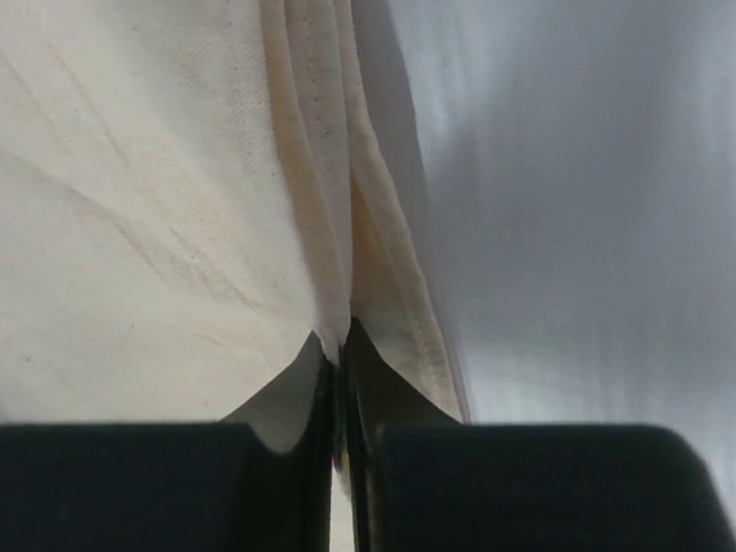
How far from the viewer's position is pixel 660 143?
0.089 m

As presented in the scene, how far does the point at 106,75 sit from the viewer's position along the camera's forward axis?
127 millimetres

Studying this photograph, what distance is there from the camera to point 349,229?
122 mm

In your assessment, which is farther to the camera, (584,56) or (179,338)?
(179,338)

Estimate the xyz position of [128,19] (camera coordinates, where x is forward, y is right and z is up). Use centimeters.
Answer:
(11.4, -5.4, 5.8)

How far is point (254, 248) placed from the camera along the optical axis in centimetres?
13.6

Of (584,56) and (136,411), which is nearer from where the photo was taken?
(584,56)

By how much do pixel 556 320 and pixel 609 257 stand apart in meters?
0.019

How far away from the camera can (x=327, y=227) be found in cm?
12.2

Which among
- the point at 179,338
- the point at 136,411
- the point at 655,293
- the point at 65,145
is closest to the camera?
the point at 655,293

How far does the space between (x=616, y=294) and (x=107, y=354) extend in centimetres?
17.6

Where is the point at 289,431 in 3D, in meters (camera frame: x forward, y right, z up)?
(0.072, -0.011, -0.021)

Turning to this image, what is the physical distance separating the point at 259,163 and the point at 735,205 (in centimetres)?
9.3

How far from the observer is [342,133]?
0.110 m

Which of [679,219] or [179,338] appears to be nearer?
[679,219]

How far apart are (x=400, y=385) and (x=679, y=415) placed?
0.066m

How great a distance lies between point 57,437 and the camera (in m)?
0.032

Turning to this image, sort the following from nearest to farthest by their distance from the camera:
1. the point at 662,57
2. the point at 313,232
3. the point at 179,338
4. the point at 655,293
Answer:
the point at 662,57 → the point at 655,293 → the point at 313,232 → the point at 179,338

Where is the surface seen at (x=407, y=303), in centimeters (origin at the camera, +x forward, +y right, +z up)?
(12.9, 0.9, -0.7)

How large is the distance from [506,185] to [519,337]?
38mm

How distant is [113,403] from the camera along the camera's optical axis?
21.3cm

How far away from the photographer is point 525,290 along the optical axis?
4.52 inches

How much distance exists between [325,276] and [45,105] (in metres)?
0.096
